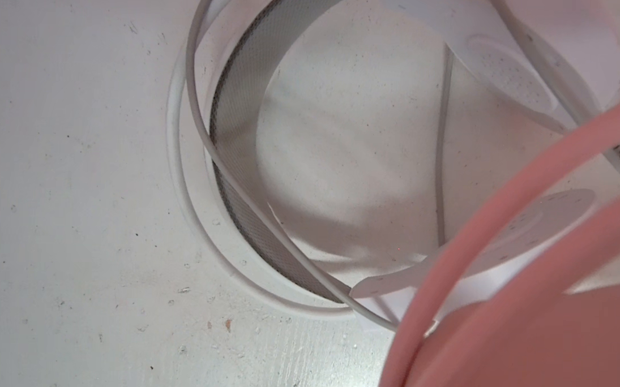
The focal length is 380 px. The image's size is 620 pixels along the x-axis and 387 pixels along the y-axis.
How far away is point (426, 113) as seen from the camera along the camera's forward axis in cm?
23.3

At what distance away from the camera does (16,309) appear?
28.4 cm

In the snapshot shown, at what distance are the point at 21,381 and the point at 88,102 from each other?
0.180 meters

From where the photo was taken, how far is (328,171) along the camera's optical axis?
0.245 meters

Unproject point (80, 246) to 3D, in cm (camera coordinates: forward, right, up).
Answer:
(27.5, -14.2, -3.4)

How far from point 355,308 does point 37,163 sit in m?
0.222

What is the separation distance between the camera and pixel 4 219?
0.282 m

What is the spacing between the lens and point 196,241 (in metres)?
0.261

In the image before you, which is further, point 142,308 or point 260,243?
point 142,308

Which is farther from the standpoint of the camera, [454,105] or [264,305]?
[264,305]

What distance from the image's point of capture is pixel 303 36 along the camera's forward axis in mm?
245

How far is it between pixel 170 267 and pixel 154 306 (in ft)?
0.089

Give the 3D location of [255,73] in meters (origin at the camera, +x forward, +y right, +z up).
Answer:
(0.220, -0.026, 0.059)

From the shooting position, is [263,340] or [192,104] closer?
[192,104]

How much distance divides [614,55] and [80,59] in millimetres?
285

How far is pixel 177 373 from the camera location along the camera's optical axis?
0.268 m

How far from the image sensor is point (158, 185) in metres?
0.264

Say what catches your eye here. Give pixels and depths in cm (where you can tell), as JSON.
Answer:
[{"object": "pink headband", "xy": [532, 181]}, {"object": "white headphones", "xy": [485, 40], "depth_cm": 16.4}]
